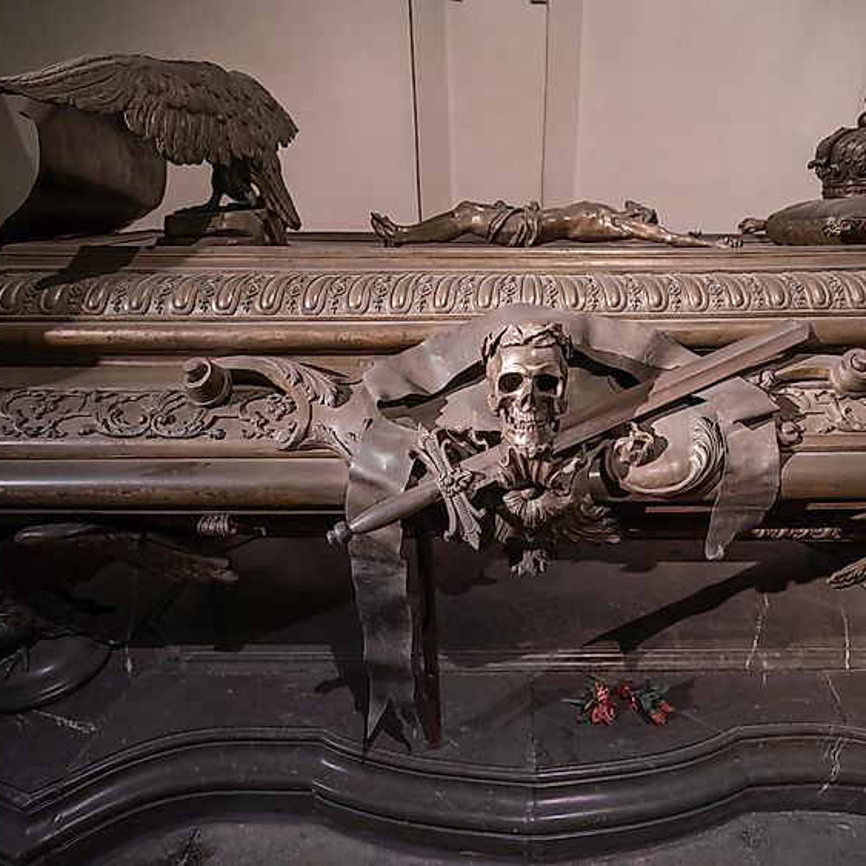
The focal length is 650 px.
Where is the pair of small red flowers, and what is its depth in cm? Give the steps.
Pixel: (623, 696)
Endpoints: (572, 702), (674, 708)
Apparent size = √((674 − 572)² + (708 − 702)²) = 102 px
Actual size ≈ 14.7 cm
Depth = focal length × actual size ÷ apparent size = 650 × 14.7 ÷ 102 = 93.7 cm
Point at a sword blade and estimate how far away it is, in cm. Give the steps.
Pixel: (597, 420)
Endpoints: (329, 536), (809, 328)
Apparent size = √((809 − 329)² + (536 − 328)²) = 523 px
Actual size ≈ 60.5 cm
Depth = focal length × actual size ÷ apparent size = 650 × 60.5 ÷ 523 = 75.2 cm
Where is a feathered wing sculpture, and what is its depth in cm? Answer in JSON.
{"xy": [177, 116], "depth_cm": 93.9}
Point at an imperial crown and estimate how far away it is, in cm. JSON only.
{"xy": [863, 156], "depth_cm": 116.6}
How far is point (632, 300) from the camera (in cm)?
88.4
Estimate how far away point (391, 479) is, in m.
0.733
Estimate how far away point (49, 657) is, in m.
0.990
